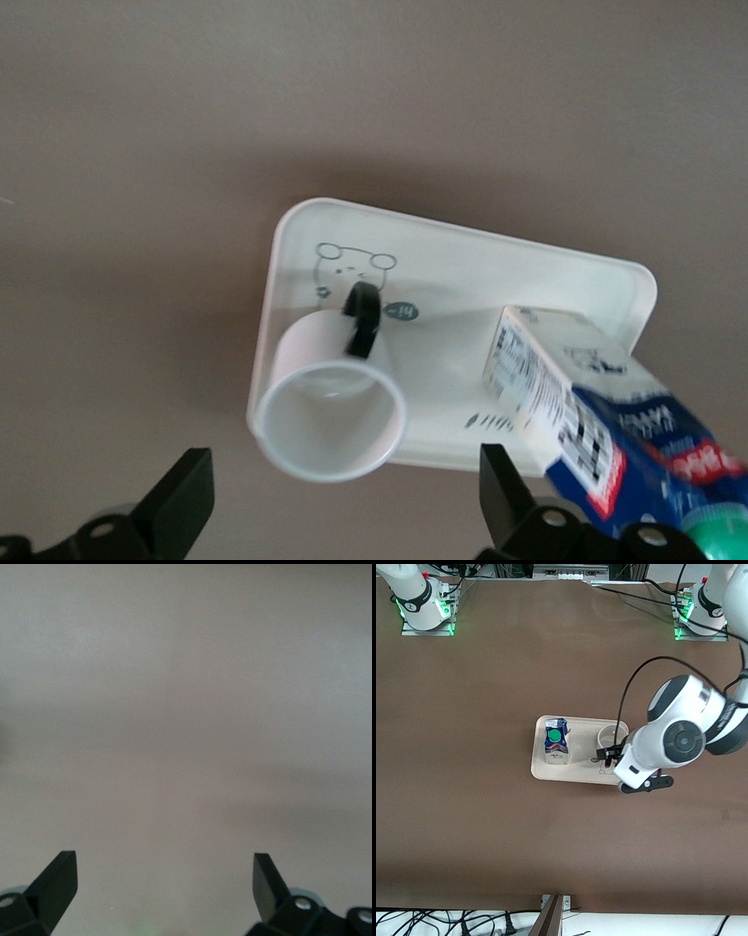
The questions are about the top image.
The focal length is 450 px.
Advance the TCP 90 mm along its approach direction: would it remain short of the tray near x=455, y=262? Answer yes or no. yes
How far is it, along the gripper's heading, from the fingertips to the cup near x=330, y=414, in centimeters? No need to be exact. 19 cm
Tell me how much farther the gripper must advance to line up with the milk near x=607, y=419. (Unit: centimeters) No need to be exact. 9 cm
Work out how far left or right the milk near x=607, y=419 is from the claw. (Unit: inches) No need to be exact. 5 in right
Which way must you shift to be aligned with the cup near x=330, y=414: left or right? left
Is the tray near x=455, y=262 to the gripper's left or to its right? right
